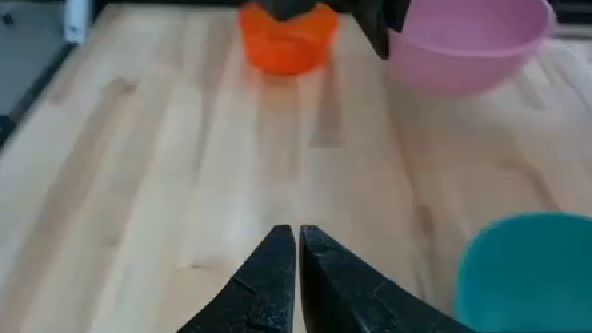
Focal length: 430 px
The real-world distance between pixel (x=432, y=121) and the teal bowl at pixel (x=559, y=276) is approximately 203 mm.
The teal bowl at pixel (x=559, y=276) has a depth from the camera of 287 mm.
Pixel (x=238, y=261) is at a depth of 315 mm.
